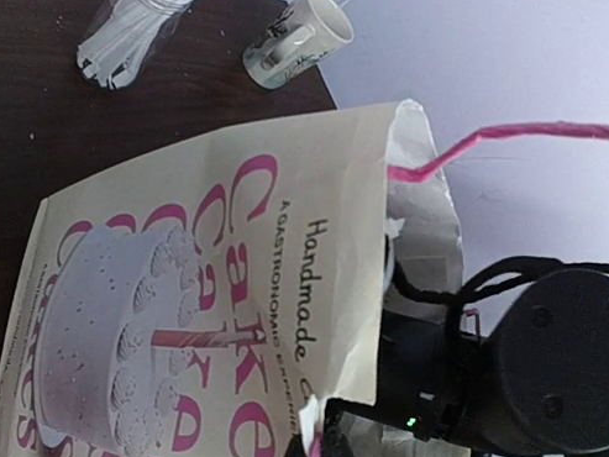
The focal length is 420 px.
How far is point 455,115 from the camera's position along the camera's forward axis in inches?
25.28

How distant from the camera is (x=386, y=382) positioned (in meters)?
0.17

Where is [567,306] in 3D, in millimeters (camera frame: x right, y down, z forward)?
(78, 23, 105)

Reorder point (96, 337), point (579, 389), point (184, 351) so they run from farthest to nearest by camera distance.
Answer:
1. point (96, 337)
2. point (184, 351)
3. point (579, 389)

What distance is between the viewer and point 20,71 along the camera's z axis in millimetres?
305

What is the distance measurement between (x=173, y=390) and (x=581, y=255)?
638 mm

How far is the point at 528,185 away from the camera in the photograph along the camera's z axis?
588 millimetres

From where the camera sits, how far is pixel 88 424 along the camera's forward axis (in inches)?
5.81

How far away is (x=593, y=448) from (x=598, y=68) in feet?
2.03

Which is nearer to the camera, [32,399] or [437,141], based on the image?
[32,399]

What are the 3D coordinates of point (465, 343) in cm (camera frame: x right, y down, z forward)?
(7.3, 5.3, 17.5)

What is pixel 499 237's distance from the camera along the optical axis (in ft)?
2.06

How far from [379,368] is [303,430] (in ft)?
0.33

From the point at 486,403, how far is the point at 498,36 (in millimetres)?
634

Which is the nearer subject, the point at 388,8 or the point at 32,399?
the point at 32,399

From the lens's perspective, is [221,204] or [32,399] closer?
[221,204]

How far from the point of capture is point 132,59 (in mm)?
363

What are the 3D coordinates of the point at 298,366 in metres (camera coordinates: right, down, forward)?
(-0.002, 0.033, 0.097)

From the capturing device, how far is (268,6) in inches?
26.32

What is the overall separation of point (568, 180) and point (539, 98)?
0.447ft

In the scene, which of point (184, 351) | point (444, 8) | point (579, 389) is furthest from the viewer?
point (444, 8)

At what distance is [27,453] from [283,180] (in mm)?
204

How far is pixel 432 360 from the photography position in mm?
172
